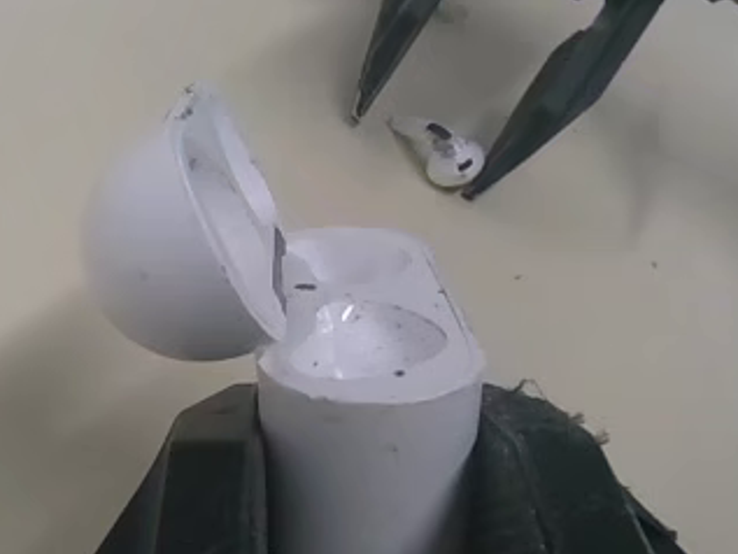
**What's the depth of the point at (429, 459) in this frame? In mm, please.**
78 mm

**What's the distance to the case lid at (164, 231) from the camera position? In mm, please.**
79 mm

**Compute the depth of the white earbud case at (364, 443) in camera coordinates. In mm, please.**
76 mm

**Looking at this photo, what's the depth of the point at (485, 261)? In mm, please.**
251 mm

**Camera-to-point at (687, 226) range? In mm, please.**
324 mm

